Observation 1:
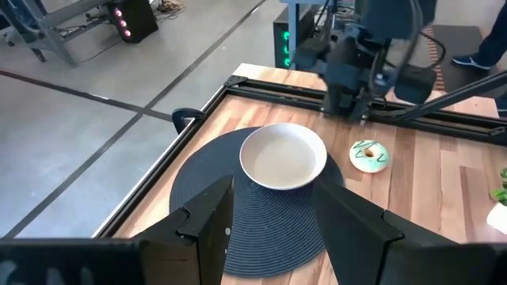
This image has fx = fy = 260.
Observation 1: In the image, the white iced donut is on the right.
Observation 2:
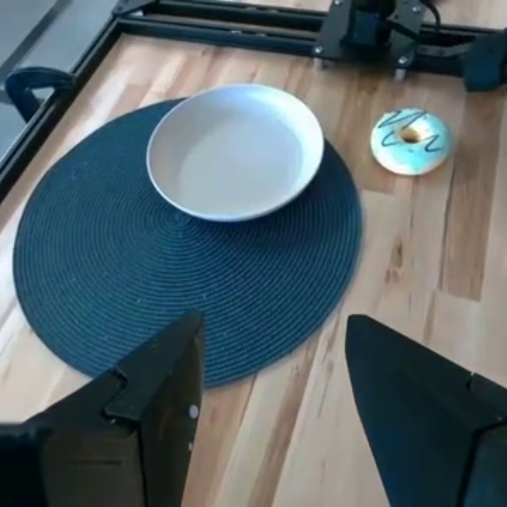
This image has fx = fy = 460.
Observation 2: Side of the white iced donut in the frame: right.
